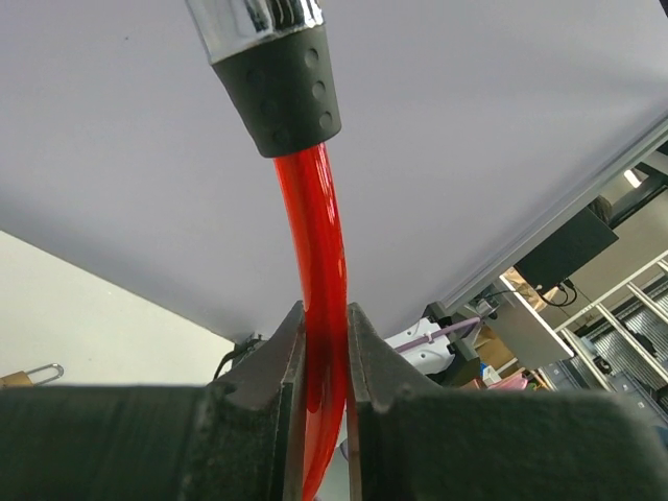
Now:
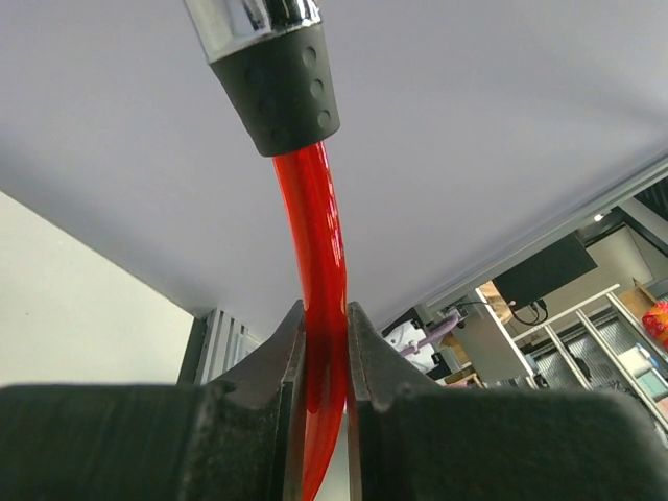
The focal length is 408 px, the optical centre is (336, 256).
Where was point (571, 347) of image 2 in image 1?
[629, 323]
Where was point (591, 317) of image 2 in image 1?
[645, 290]
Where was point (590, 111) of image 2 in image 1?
[574, 91]
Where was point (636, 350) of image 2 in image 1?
out of view
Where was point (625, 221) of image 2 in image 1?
[665, 184]
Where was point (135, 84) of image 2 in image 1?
[152, 145]
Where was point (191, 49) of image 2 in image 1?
[194, 107]
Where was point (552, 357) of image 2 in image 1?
[610, 336]
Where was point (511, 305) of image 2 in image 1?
[539, 289]
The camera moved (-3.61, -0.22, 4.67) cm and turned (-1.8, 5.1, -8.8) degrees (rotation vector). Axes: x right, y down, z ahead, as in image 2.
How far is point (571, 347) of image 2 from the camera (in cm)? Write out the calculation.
Same point in image 1: (629, 323)
Lens distortion: small
Without the rotation = (629, 323) rotated by (1.8, -5.1, 8.8) degrees = (564, 345)
Disparity in x = 564 - 571 = -7 px, too small to triangulate
Depth by eye: about 393.8 cm
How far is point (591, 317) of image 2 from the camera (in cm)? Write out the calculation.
Same point in image 1: (645, 290)
Lens distortion: small
Without the rotation = (645, 290) rotated by (1.8, -5.1, 8.8) degrees = (583, 317)
Disparity in x = 583 - 591 = -8 px, too small to triangulate
Depth by eye: about 395.8 cm
